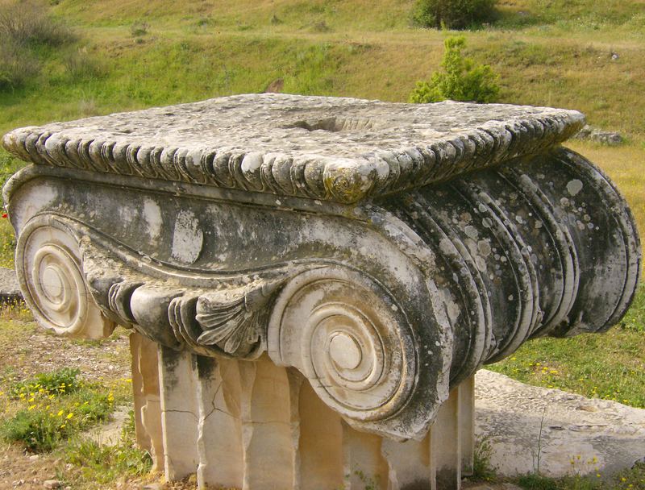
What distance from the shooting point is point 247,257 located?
9.82 feet

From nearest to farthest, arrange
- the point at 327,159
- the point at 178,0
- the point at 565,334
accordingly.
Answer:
the point at 327,159, the point at 565,334, the point at 178,0

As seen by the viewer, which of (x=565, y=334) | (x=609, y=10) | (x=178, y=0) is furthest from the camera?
(x=178, y=0)

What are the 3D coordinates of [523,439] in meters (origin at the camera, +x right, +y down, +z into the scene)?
(0.97, 0.94, 3.99)

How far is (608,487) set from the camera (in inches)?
140

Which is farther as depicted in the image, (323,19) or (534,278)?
(323,19)

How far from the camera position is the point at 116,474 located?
375 centimetres

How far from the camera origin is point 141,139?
3.19 m

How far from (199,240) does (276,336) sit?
0.50 meters

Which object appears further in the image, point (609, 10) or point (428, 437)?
point (609, 10)

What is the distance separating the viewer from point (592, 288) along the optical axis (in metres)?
3.54

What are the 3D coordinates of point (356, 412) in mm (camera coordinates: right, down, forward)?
(117, 574, 2828)

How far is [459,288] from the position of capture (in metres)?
2.71

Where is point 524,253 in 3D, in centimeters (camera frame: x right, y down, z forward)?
(75, 3, 307)

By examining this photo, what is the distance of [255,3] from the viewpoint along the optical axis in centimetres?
3009

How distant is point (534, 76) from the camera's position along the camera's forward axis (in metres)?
19.6

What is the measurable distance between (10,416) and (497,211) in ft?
9.53

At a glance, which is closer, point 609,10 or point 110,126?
point 110,126

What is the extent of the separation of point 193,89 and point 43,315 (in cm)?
1915

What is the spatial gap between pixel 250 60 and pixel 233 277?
21096 mm

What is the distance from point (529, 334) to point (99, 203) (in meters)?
1.84

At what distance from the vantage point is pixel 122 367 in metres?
5.51

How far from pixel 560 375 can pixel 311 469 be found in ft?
8.35
